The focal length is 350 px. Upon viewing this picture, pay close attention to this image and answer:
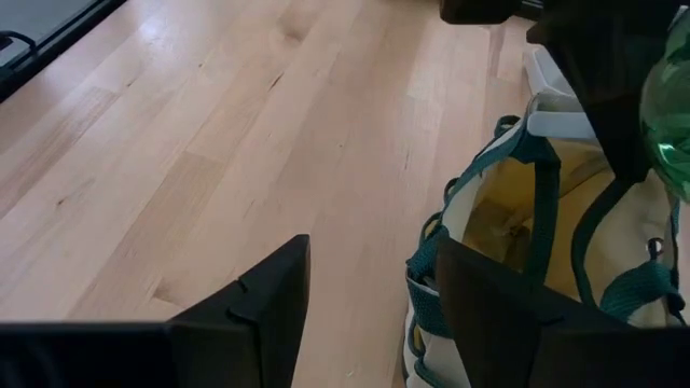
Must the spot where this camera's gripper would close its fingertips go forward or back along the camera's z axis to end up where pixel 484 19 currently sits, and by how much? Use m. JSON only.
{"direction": "forward", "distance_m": 0.055}

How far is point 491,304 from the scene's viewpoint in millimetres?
73

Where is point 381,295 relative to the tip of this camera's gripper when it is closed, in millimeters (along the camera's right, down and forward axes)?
(20, 64, 171)

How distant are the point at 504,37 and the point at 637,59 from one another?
429 millimetres

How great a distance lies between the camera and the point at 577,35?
0.469ft

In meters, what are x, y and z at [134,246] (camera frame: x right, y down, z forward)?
(-0.166, 0.042, 0.277)

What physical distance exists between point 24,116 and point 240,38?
235 mm

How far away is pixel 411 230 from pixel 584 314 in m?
0.256

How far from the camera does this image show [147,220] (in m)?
0.289

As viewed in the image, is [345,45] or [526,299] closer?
[526,299]

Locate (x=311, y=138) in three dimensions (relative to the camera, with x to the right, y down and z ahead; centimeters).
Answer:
(-3.3, -5.6, 35.7)

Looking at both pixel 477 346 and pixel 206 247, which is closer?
pixel 477 346

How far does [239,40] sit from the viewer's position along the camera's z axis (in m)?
0.427

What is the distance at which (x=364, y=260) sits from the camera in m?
0.295

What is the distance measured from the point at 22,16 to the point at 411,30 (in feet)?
1.533

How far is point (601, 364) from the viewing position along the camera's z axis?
47 millimetres

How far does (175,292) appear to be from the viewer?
0.261 m

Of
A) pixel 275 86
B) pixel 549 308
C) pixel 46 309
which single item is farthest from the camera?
pixel 275 86

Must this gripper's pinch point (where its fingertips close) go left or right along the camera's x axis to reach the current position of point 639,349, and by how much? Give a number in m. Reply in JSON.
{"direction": "right", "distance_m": 0.025}

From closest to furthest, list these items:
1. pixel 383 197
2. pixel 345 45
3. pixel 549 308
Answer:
pixel 549 308 < pixel 383 197 < pixel 345 45

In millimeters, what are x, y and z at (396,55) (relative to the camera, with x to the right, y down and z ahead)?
(68, -177, 449)

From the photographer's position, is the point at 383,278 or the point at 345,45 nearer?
the point at 383,278

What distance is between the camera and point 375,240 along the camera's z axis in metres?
0.305

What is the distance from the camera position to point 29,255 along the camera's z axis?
0.263m

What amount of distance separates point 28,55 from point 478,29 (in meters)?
0.554

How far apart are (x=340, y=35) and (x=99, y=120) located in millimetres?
295

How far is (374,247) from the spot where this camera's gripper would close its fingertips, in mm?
195
